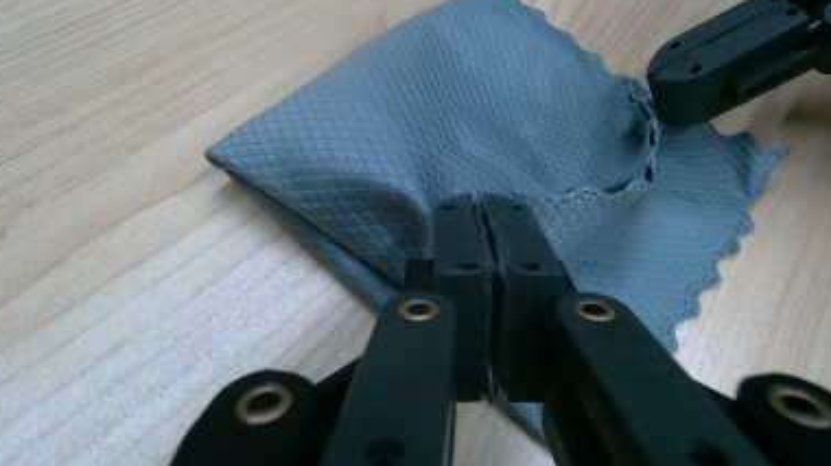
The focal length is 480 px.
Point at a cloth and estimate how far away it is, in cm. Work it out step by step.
Pixel: (471, 106)
Endpoints: (322, 75), (695, 298)
Size in pixels = √((695 - 322)² + (298 - 75)²) = 435 px
Physical size ≈ 11.7 cm
Depth = focal length × physical size / size in pixels = 480 × 11.7 / 435 = 12.9 cm
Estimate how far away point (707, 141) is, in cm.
16.1
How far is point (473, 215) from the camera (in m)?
0.096
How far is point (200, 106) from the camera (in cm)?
14.3
